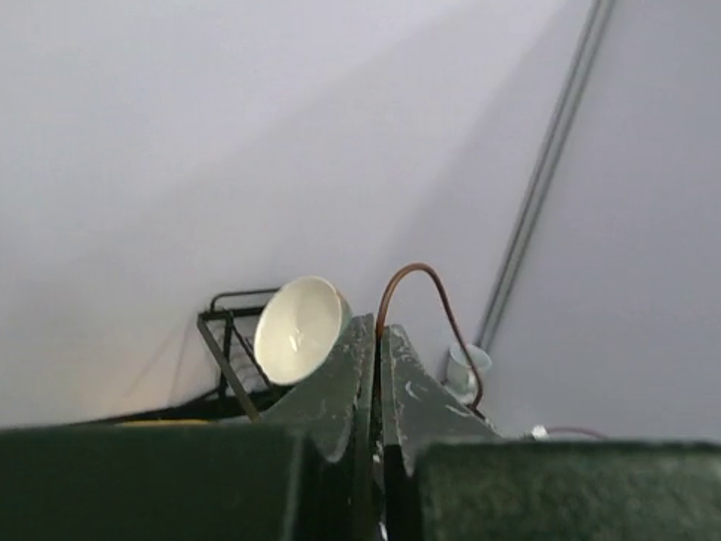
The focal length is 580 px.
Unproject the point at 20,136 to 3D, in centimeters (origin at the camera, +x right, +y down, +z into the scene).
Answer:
(-35.8, -14.1, 62.5)

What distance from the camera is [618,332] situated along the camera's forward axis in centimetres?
95.8

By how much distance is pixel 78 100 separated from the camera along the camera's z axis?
0.64 m

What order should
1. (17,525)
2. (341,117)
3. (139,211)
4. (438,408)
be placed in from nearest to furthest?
(17,525), (438,408), (139,211), (341,117)

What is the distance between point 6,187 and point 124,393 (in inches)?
13.54

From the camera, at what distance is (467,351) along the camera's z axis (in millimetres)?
1133

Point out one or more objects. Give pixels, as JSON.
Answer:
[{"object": "single cable", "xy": [418, 266]}]

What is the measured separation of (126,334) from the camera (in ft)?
2.65

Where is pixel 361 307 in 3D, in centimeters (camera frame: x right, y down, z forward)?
(0.4, 6.3, 101.4)

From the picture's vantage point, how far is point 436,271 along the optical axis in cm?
106.3

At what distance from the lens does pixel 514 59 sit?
0.91m

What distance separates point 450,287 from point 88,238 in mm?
638

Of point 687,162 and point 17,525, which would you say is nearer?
point 17,525

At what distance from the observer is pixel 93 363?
805 millimetres

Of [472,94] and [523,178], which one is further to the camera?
[523,178]

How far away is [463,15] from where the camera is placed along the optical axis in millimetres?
820

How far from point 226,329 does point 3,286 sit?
0.29m

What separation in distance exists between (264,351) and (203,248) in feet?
0.54
